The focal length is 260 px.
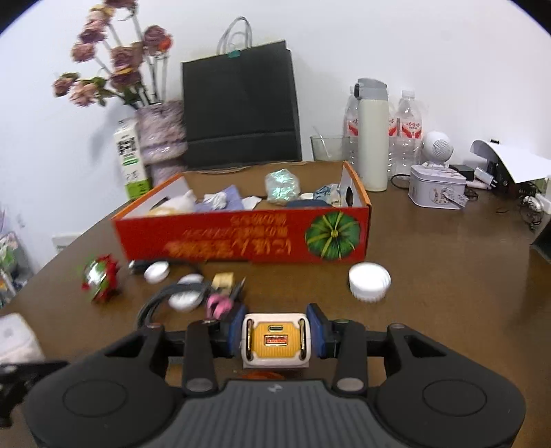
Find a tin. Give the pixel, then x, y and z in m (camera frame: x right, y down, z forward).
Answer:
(435,191), at (0.283, -0.101, 0.386)

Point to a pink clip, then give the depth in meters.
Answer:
(218, 304), 0.204 meters

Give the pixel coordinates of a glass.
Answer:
[329, 146]

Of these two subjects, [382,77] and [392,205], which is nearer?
[392,205]

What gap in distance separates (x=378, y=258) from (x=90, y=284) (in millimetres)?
347

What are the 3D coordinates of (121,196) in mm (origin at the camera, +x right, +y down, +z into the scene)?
(-532, -177, 746)

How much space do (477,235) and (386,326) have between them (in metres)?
0.255

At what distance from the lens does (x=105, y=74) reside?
1.506ft

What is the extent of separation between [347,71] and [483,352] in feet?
1.984

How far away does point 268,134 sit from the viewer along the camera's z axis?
493mm

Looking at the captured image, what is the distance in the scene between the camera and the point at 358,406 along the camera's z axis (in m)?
0.047

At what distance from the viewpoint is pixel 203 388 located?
5.4cm

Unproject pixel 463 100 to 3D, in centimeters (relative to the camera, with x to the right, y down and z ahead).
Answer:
(47.9, -38.0, 44.5)

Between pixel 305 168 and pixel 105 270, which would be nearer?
pixel 105 270

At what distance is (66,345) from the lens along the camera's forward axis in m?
0.192

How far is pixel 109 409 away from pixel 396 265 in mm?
290

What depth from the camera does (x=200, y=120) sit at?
497 mm

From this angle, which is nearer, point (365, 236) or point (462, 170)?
point (365, 236)

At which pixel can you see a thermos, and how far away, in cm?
(371, 134), 43.3 cm

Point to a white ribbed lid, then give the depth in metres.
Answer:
[369, 281], 0.228 metres

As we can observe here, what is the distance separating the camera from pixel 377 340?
0.286 feet

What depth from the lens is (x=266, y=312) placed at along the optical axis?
0.230 metres

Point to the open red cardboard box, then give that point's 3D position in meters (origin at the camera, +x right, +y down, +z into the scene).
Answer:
(241, 238), at (-0.038, -0.010, 0.280)
